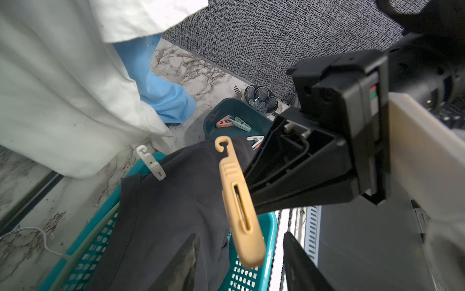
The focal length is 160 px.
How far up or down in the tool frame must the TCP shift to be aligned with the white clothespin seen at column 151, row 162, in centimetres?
3.8 centimetres down
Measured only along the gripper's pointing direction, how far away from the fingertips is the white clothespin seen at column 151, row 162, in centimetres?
14.3 centimetres
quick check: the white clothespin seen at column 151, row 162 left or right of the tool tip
left
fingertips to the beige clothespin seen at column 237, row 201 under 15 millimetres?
no
